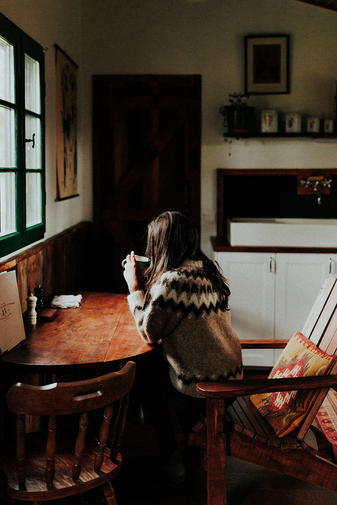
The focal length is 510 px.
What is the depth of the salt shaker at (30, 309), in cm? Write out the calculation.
Edge pixels: (31, 295), (30, 324)
True span ≈ 15.0 cm
Span in the image = sqrt((31 - 30)^2 + (324 - 295)^2) = 29 px
Depth = focal length * true span / span in the image = 510 * 15.0 / 29 = 263.8 cm
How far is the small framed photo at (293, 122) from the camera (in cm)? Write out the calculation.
Edge pixels: (293, 113), (293, 132)
True span ≈ 17.2 cm
Span in the image = 132 - 113 = 19 px
Depth = focal length * true span / span in the image = 510 * 17.2 / 19 = 461.7 cm
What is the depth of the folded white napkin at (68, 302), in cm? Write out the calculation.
Edge pixels: (51, 302), (80, 300)
True span ≈ 17.3 cm
Span in the image = sqrt((80 - 51)^2 + (302 - 300)^2) = 29 px
Depth = focal length * true span / span in the image = 510 * 17.3 / 29 = 304.2 cm
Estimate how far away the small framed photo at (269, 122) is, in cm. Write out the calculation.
Edge pixels: (269, 109), (269, 132)
True span ≈ 20.2 cm
Span in the image = 132 - 109 = 23 px
Depth = focal length * true span / span in the image = 510 * 20.2 / 23 = 447.9 cm
